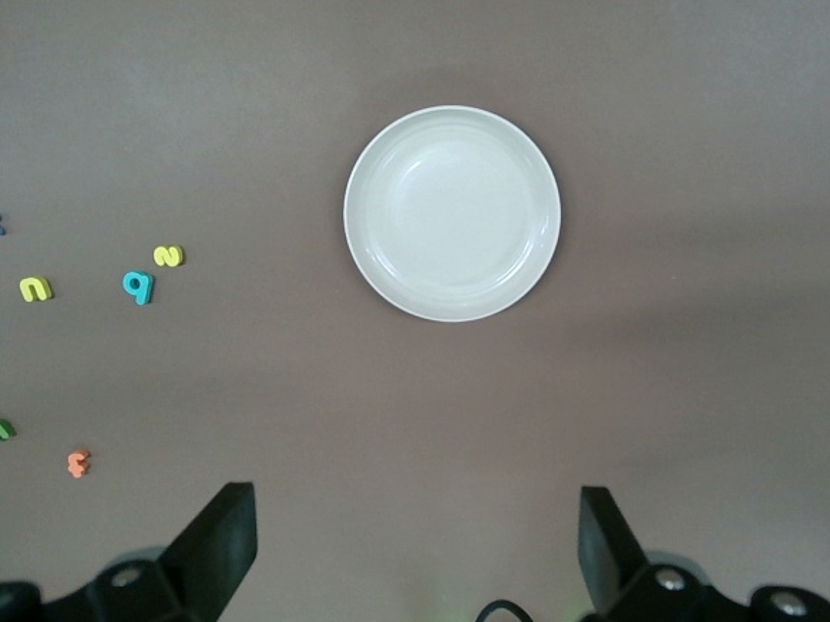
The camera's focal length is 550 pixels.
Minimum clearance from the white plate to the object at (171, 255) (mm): 168
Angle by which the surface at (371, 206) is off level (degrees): 20
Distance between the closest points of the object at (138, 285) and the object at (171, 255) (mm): 14
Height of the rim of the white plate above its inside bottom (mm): 17
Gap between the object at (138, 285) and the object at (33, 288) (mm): 77
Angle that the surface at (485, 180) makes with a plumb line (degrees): 88
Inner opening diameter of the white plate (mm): 187
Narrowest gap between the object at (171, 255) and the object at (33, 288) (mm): 115
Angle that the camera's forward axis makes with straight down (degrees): 18
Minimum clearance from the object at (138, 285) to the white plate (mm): 203
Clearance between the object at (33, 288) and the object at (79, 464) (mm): 175
